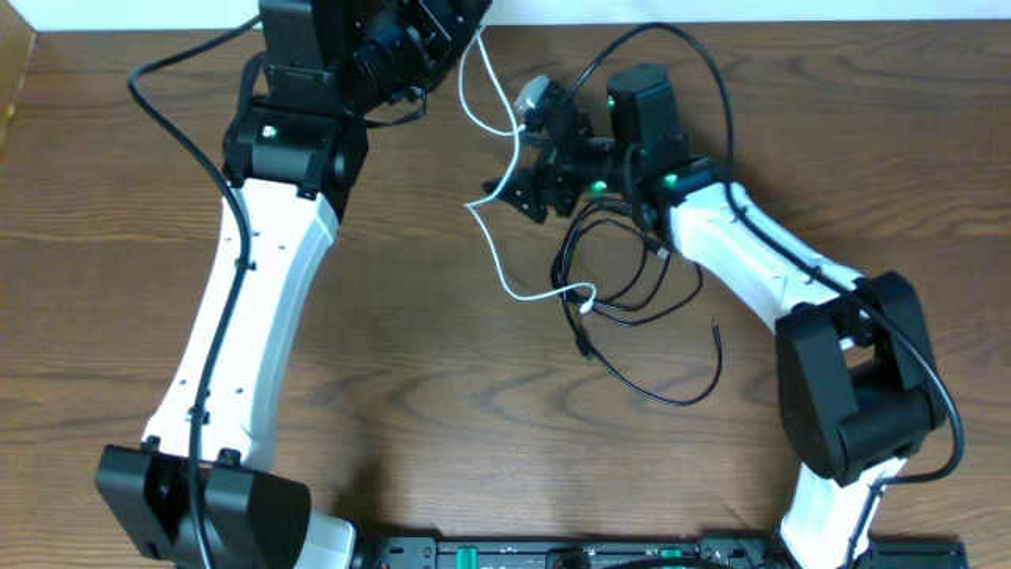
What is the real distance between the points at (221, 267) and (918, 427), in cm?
47.1
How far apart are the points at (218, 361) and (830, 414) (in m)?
0.39
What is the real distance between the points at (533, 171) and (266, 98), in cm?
30.0
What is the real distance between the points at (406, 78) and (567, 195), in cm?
25.3
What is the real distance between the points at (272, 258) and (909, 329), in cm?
41.6
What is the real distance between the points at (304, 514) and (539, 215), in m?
0.40
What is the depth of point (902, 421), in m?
0.48
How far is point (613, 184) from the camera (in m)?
0.73
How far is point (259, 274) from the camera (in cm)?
44.6
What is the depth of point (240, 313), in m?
0.44
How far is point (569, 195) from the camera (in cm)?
76.8
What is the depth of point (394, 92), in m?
0.57
